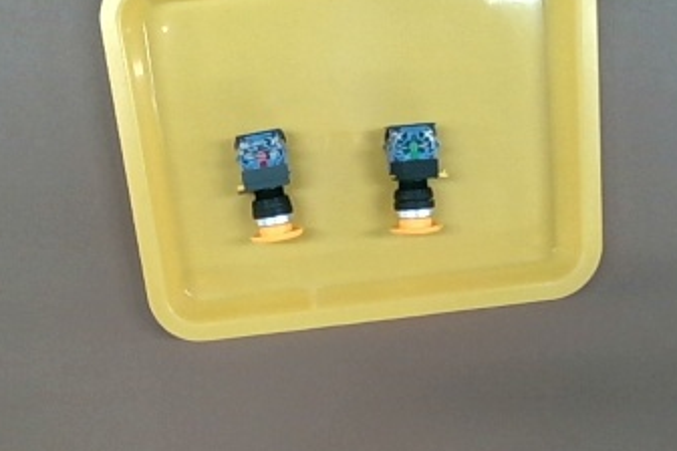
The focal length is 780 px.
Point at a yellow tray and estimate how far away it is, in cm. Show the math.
Pixel: (456, 27)
Edge pixels: (124, 158), (598, 98)
Size in the image = √((598 - 124)² + (158 - 98)²) = 478 px
Actual size ≈ 33.0 cm
Distance = focal length × actual size / size in the image = 780 × 33.0 / 478 = 53.8 cm
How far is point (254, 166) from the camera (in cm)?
54.2
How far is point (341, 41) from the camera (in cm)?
55.0
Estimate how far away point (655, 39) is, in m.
0.549
